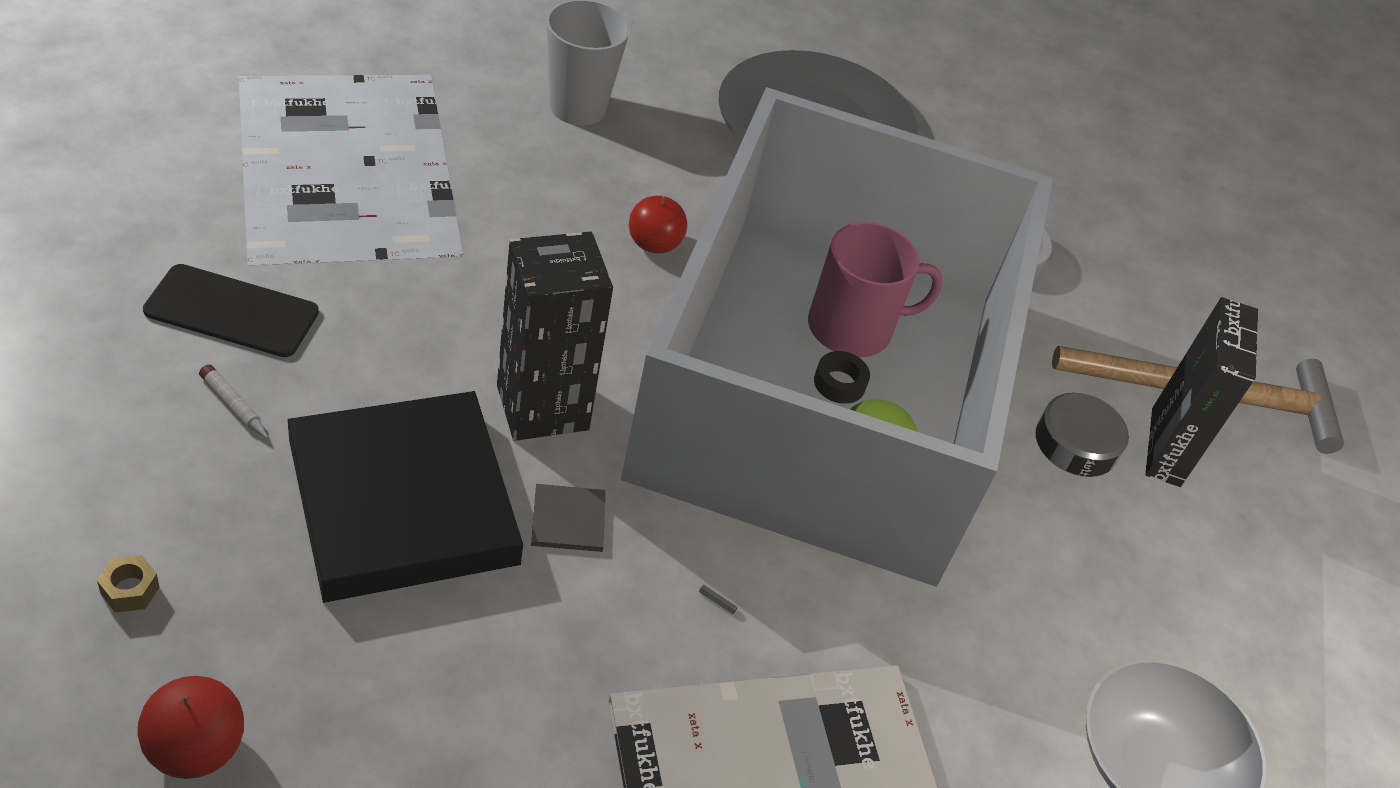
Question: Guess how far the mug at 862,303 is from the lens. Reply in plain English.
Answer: It's 139 cm away.

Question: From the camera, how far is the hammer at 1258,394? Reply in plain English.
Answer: Looks like 148 cm.

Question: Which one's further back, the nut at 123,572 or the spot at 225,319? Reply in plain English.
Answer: It would be the spot at 225,319.

